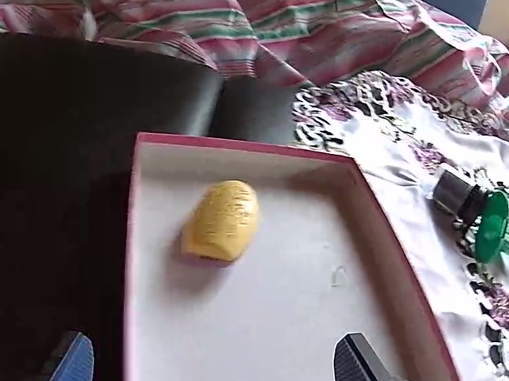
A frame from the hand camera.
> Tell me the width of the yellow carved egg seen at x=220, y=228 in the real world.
0.041 meters
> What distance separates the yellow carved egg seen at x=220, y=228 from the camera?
0.248 meters
